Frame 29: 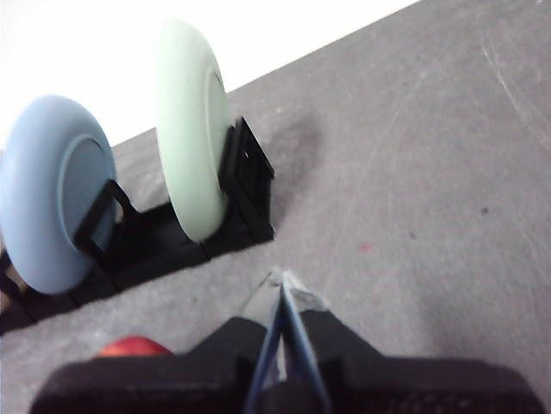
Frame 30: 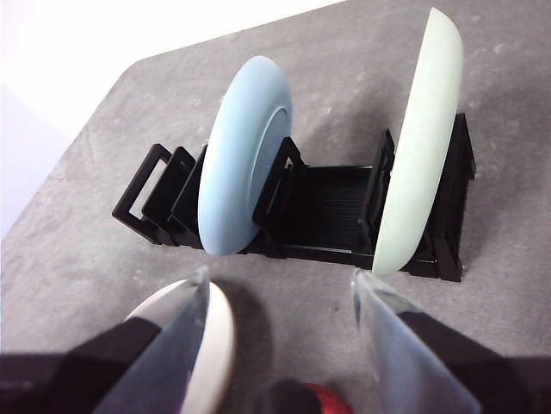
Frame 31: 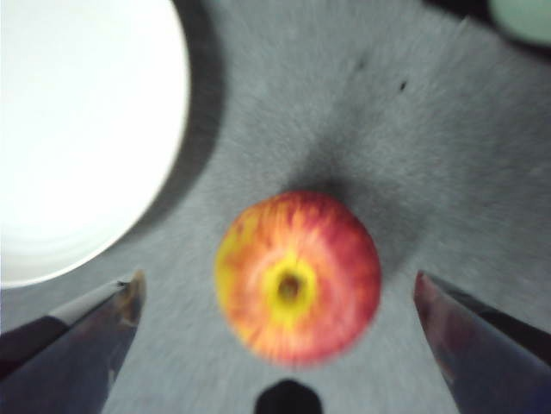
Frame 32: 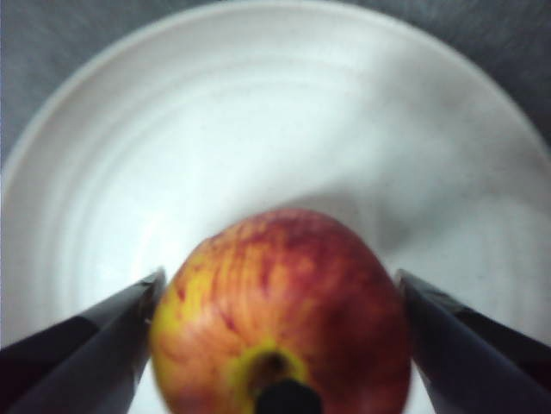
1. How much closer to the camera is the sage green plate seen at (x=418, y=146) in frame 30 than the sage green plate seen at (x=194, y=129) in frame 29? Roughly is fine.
8 centimetres.
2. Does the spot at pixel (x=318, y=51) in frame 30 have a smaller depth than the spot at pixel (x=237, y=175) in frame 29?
No.
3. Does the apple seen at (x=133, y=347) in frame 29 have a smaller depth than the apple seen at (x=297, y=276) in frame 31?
No.
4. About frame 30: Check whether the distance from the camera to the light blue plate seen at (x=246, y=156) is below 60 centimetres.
Yes.
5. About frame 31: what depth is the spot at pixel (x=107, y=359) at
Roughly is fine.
11 centimetres.
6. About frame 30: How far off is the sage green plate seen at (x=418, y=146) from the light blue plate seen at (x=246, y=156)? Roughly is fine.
14 centimetres.
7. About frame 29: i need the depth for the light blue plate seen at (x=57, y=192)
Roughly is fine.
35 centimetres.
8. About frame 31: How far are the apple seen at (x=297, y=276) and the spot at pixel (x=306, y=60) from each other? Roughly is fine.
12 centimetres.
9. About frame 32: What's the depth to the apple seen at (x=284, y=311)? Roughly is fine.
8 centimetres.
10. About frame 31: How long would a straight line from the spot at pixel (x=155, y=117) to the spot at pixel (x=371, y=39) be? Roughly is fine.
12 centimetres.
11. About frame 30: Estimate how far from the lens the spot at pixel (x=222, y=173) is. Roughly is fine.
30 centimetres.
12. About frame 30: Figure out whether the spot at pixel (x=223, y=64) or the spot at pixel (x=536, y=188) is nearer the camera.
The spot at pixel (x=536, y=188).
